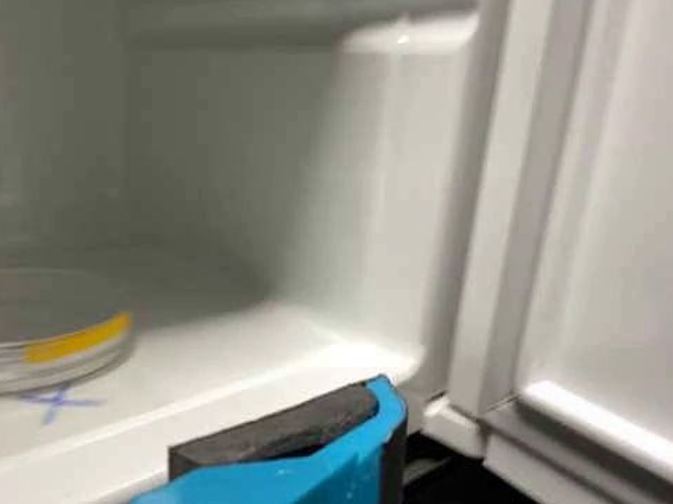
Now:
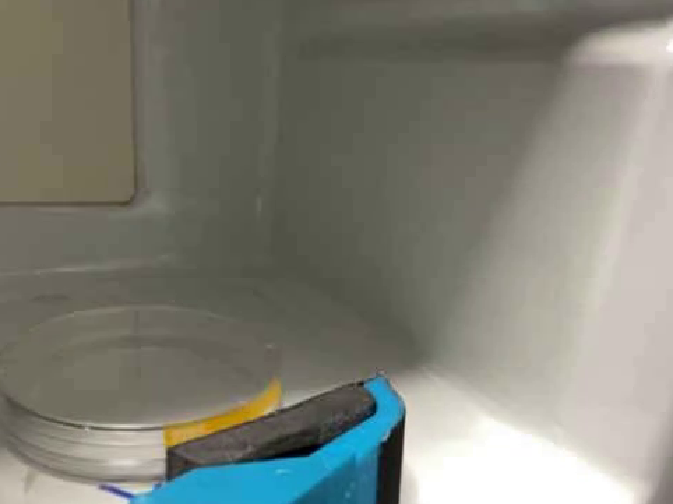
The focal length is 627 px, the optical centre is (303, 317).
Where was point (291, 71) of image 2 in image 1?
[126, 62]
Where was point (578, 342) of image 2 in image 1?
[369, 259]
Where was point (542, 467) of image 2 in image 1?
[353, 352]
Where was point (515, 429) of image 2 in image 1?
[335, 332]
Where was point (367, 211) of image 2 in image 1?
[208, 179]
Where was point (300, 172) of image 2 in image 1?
[145, 151]
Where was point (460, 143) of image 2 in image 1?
[273, 117]
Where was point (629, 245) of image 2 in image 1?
[391, 182]
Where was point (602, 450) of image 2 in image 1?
[392, 333]
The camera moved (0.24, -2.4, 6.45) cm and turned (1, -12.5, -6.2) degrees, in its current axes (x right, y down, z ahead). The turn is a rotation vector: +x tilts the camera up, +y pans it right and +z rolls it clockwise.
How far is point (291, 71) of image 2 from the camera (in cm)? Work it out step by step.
Same point in image 1: (126, 62)
Lens distortion: small
Corrected for the turn = (126, 62) rotated by (-1, 12.5, 6.2) degrees = (294, 73)
Parallax in x = 294 − 291 = 3 px, too small to triangulate
Depth ≈ 38.6 cm
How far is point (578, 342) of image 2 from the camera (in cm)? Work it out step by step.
Same point in image 1: (369, 259)
Lens distortion: small
Corrected for the turn = (369, 259) rotated by (-1, 12.5, 6.2) degrees = (518, 283)
Parallax in x = 518 − 578 = -60 px
Pixels from centre = 518 − 303 = 215 px
Depth = (focal length × move right − pixels from centre × move ahead) ÷ parallax = (627 × 0.24 − 215 × 6.45) ÷ (-60) = (150.48 − 1386.75) ÷ (-60) = -1236.27 ÷ (-60) = 20.6 cm
